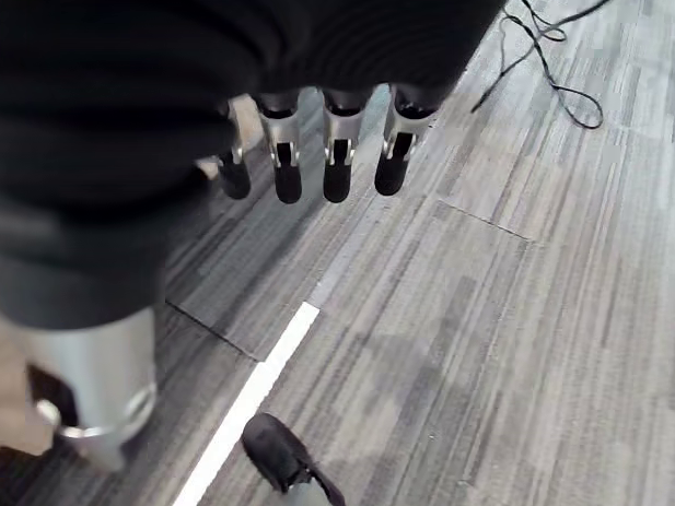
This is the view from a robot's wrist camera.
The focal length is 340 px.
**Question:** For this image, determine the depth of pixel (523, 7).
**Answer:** 41.4 inches

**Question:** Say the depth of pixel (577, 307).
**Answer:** 23.6 inches

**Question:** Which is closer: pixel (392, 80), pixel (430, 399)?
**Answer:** pixel (392, 80)

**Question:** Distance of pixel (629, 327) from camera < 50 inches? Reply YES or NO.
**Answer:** YES

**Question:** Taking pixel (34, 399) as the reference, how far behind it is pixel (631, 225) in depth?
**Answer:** 23.8 inches

